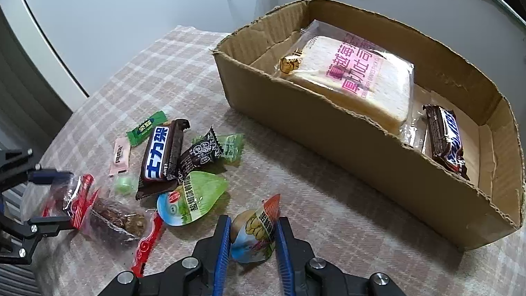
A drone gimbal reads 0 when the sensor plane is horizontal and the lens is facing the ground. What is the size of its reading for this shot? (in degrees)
36°

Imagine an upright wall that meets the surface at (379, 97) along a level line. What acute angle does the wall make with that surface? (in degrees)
80°

